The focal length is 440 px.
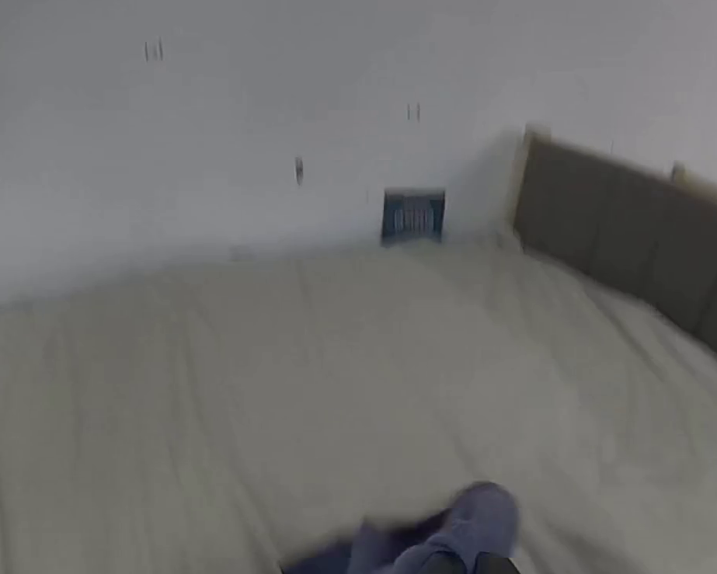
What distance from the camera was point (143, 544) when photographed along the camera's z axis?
0.333 metres

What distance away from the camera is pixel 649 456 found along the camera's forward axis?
427mm

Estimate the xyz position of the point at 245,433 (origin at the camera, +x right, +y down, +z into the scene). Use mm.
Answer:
(-131, 155, 471)

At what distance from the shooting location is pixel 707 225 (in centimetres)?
60.6

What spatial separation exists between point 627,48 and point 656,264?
91.9 centimetres

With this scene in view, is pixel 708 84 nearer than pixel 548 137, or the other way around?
pixel 548 137

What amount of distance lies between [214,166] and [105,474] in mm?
730

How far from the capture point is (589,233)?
885 millimetres

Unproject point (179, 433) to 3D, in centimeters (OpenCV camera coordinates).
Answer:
(-20.9, 15.3, 46.5)

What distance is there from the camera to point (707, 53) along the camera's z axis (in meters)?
1.235

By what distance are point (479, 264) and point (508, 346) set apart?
35.2 cm

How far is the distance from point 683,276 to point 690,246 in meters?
0.057

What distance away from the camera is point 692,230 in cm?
63.7

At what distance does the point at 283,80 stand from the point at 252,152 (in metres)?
0.174

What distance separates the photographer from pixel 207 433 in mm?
469

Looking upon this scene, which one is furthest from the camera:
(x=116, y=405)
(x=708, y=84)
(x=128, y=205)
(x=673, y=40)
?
(x=708, y=84)

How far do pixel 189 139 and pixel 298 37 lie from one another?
318mm

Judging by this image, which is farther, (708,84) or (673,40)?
(708,84)

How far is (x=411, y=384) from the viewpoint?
559 mm

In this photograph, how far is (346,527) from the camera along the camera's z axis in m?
0.365

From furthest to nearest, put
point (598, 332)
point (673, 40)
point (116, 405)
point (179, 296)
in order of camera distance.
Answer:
point (673, 40) > point (179, 296) > point (598, 332) > point (116, 405)

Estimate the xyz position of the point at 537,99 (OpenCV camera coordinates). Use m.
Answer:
(0.484, -0.565, 1.156)

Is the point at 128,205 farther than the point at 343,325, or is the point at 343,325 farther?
the point at 128,205
